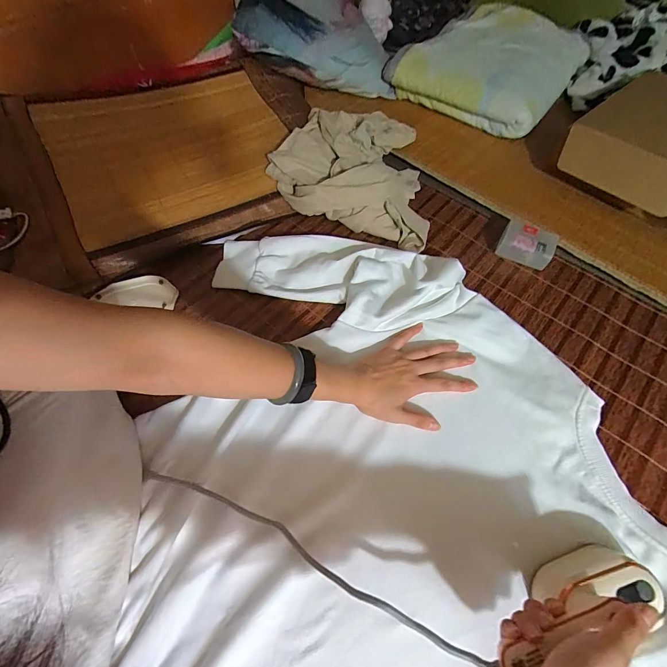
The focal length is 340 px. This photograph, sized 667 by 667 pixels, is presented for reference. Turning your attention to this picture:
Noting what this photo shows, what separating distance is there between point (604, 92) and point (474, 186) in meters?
0.424

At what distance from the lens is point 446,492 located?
1.361 ft

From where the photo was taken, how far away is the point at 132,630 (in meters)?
0.342

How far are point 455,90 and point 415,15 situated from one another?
1.408ft

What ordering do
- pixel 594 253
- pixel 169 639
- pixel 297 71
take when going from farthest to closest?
pixel 297 71
pixel 594 253
pixel 169 639

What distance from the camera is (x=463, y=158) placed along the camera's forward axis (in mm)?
688

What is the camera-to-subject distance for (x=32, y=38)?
87.2 cm

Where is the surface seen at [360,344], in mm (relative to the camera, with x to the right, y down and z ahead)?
(41, 17, 509)

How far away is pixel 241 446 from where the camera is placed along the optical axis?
43.2 centimetres

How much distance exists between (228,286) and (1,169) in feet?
1.521

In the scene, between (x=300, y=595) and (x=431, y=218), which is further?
(x=431, y=218)

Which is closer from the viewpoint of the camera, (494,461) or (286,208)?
(494,461)

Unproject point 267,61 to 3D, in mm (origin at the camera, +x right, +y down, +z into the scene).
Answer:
(-135, -555, 696)

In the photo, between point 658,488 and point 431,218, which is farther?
point 431,218

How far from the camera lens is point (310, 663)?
338 mm

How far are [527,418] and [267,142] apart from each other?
64.6cm

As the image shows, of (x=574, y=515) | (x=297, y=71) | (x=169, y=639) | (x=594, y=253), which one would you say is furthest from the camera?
(x=297, y=71)

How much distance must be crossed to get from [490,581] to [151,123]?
35.17 inches

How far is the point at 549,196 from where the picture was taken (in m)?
0.627

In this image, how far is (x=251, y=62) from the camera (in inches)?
28.12

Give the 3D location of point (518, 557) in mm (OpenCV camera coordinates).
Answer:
(207, 251, 382)

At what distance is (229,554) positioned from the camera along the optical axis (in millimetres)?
378

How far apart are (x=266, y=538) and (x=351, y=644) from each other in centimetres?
13.2
